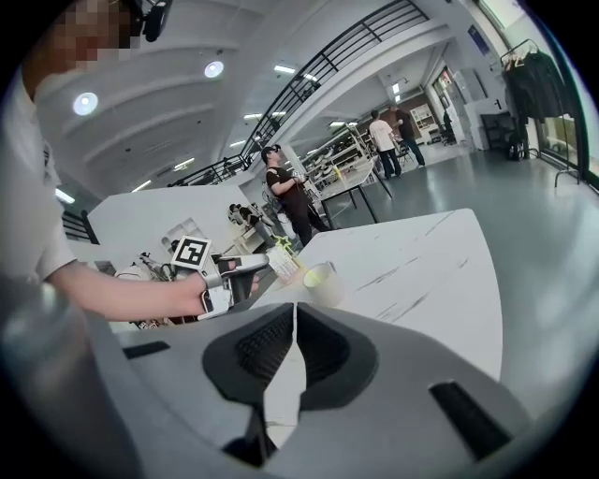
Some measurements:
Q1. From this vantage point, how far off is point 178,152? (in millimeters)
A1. 5181 mm.

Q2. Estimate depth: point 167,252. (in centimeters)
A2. 258.0 cm.

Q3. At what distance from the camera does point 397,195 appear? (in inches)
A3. 89.6 in.

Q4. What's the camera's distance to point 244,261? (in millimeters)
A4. 293 mm.

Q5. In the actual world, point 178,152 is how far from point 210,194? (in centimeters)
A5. 486.9 cm.

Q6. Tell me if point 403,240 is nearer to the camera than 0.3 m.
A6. No.

